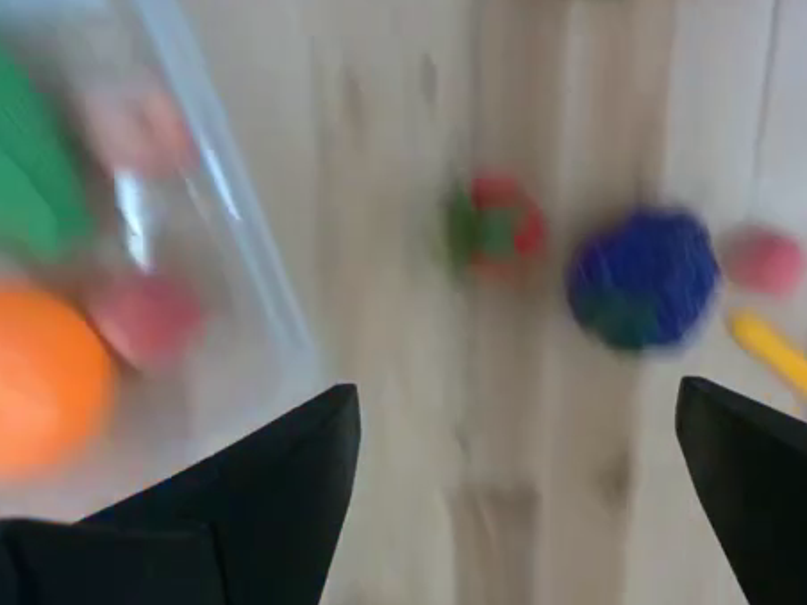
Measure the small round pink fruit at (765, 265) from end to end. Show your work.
Real size ≈ 2.5 cm
Edges: (757, 291), (777, 232)
Size in the image = √((777 − 757)² + (291 − 232)²) = 62 px
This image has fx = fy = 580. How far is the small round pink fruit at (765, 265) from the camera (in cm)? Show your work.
Depth = focal length × real size / size in the image = 580 × 2.5 / 62 = 23.4 cm
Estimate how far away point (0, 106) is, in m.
0.13
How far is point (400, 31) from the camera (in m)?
0.19
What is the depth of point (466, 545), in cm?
23.6
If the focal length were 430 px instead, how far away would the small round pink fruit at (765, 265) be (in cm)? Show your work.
Depth = focal length × real size / size in the image = 430 × 2.5 / 62 = 17.3 cm
